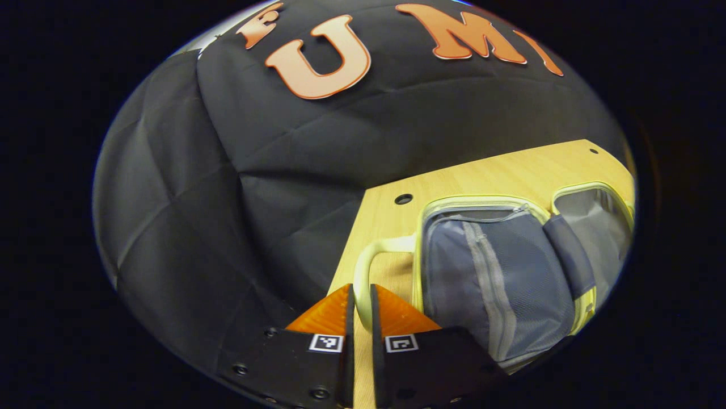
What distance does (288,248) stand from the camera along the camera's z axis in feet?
2.242

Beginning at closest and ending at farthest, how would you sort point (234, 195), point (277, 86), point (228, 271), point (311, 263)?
point (277, 86) < point (228, 271) < point (234, 195) < point (311, 263)

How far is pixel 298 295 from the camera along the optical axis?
71.1 cm

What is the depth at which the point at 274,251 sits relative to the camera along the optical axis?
66.8 centimetres

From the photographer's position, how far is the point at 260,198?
630mm

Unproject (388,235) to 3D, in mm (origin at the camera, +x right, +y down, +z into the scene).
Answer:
(60, 73, 415)

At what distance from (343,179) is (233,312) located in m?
0.708

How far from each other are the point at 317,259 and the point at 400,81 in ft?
2.576

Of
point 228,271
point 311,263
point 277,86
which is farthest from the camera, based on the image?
point 311,263

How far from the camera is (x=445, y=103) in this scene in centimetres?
40.8

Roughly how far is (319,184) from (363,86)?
42.1cm

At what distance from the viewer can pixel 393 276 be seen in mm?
280

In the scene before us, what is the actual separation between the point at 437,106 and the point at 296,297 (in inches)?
39.50

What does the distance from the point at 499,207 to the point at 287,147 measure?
2.091 feet

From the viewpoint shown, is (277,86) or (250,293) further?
(250,293)

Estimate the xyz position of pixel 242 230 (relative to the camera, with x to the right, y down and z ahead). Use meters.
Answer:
(-0.468, 0.102, 0.591)

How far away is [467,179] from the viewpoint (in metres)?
0.493

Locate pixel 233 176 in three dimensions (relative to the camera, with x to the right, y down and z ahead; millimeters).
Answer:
(-524, -142, 592)

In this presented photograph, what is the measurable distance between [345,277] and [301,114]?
1.794 ft

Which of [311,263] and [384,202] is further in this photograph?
[311,263]

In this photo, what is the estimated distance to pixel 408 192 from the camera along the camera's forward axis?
0.561m

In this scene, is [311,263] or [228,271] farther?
[311,263]

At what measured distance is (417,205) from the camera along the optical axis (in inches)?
18.91
